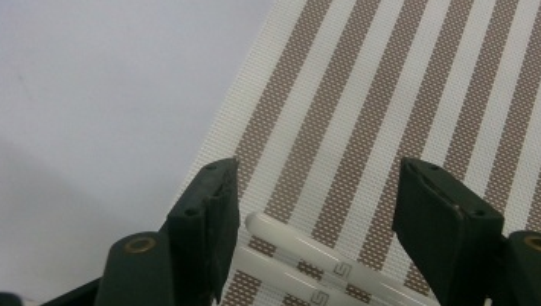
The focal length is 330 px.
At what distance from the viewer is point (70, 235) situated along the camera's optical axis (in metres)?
0.142

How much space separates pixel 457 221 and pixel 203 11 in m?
0.148

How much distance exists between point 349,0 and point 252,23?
0.170 ft

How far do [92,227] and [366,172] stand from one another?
12.1 cm

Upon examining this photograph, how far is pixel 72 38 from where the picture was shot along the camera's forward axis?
0.161 meters

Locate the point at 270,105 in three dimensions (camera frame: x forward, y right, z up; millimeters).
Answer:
(156, 0, 22)

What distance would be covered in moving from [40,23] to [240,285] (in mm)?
153

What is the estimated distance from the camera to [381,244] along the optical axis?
14.3 cm

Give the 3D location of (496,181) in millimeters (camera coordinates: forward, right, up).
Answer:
(150, 106, -14)

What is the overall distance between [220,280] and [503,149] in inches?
5.87

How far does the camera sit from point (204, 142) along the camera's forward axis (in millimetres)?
151

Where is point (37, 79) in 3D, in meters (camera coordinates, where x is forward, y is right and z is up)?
(0.156, -0.106, 0.033)

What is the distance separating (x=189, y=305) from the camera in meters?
0.072

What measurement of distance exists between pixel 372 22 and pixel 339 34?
0.019 meters

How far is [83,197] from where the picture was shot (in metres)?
0.145

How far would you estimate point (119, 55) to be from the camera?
16.0 centimetres

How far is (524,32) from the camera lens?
0.167 meters

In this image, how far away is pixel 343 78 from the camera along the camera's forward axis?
15.9 centimetres

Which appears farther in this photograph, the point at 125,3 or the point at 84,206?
the point at 125,3

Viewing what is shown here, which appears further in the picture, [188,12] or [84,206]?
[188,12]
